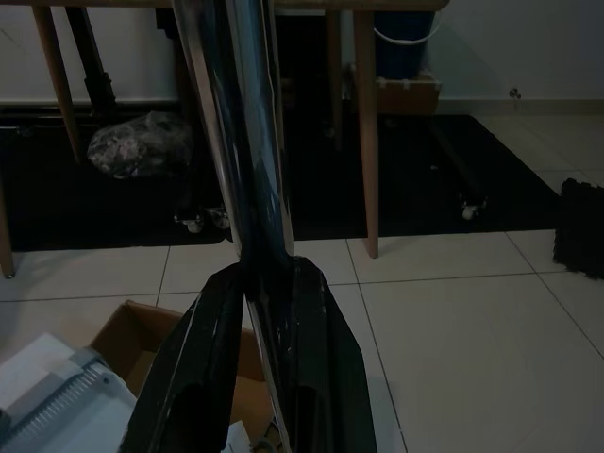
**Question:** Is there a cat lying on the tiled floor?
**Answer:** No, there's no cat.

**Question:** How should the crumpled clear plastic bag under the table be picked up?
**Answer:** Pinch a loose fold and lift gently.

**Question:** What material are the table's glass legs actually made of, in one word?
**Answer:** Wood

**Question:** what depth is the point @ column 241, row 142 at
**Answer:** 82 millimetres

